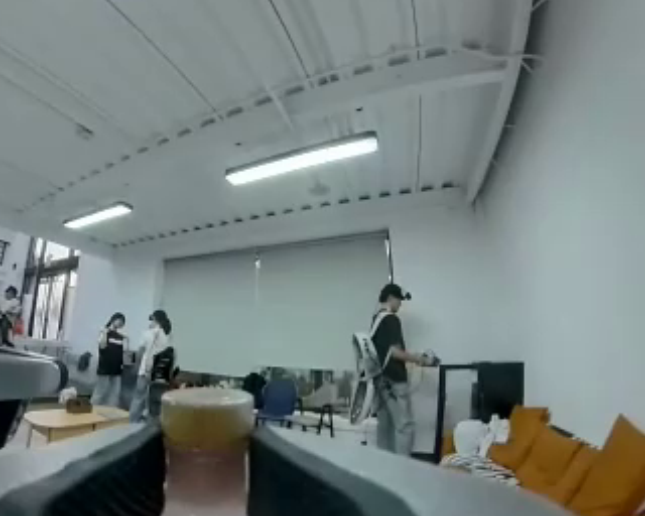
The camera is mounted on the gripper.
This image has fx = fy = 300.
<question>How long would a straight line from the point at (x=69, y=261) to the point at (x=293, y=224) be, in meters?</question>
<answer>4.30</answer>
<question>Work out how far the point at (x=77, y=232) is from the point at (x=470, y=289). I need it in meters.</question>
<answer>5.99</answer>
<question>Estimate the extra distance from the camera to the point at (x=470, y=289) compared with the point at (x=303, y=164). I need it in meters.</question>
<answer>1.26</answer>
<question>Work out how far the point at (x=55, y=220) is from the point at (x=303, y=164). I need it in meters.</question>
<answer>4.14</answer>
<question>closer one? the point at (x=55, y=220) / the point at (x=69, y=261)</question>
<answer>point at (x=55, y=220)</answer>
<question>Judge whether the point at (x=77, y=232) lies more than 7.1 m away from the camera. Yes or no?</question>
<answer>No.</answer>
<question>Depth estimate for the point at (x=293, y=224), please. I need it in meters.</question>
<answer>4.42</answer>
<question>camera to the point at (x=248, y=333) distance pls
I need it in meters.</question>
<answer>4.41</answer>
